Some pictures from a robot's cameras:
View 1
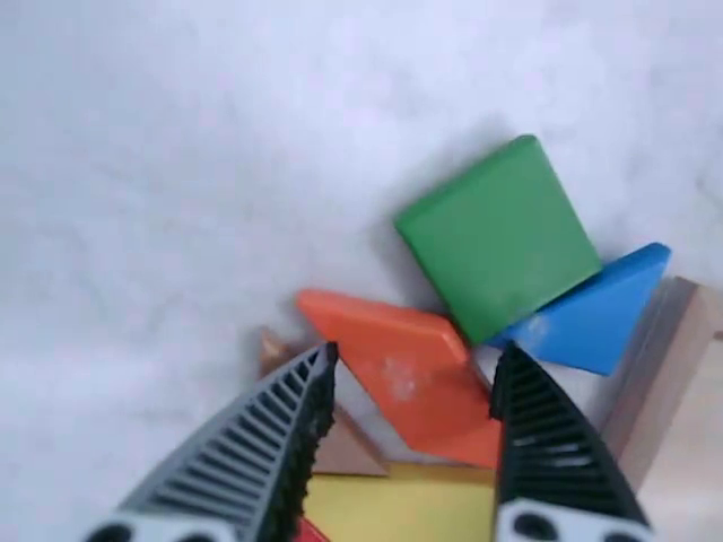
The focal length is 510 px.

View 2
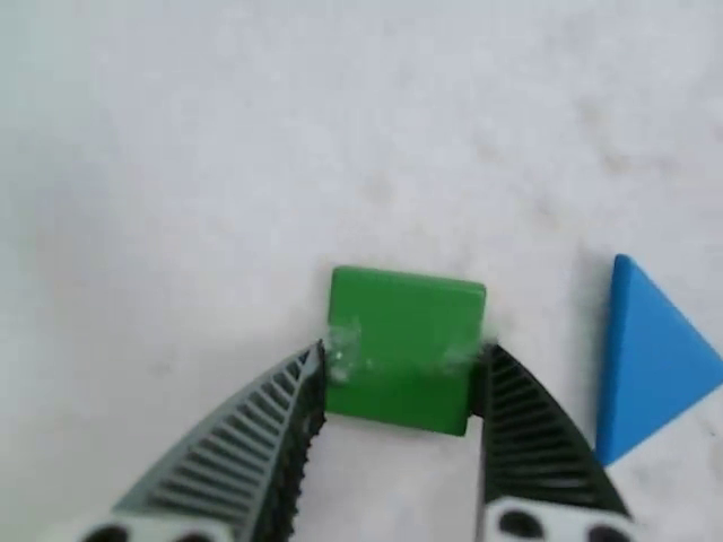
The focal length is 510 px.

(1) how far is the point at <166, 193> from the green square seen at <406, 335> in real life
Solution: approx. 7cm
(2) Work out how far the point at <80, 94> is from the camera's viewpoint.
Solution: approx. 13cm
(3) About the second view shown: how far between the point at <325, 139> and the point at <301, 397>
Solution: approx. 6cm
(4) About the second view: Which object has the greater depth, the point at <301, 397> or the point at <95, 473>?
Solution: the point at <95, 473>
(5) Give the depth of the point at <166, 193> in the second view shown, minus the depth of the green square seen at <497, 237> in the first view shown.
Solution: 2cm
